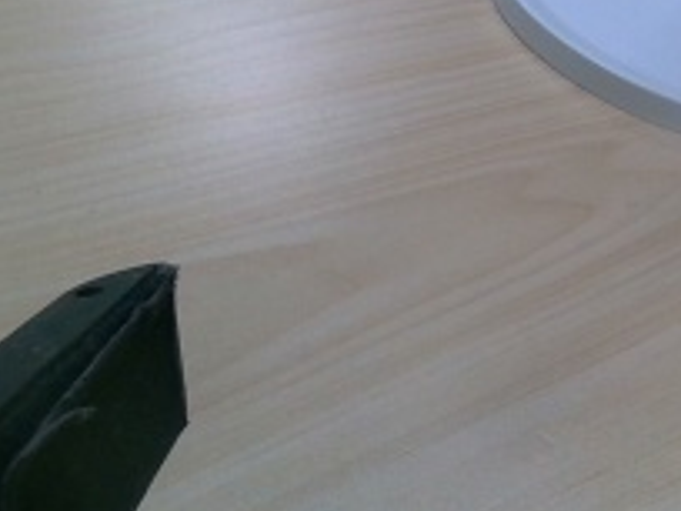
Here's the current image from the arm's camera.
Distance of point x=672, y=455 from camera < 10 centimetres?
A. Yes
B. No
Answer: B. No
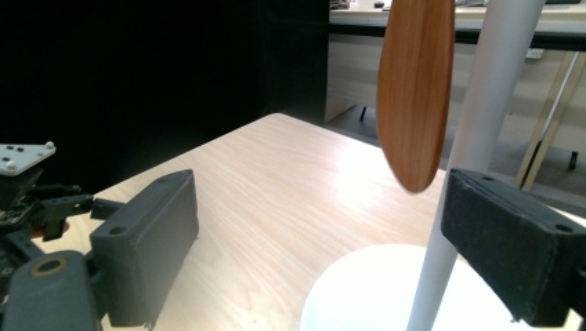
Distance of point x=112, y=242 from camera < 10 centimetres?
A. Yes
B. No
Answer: A. Yes
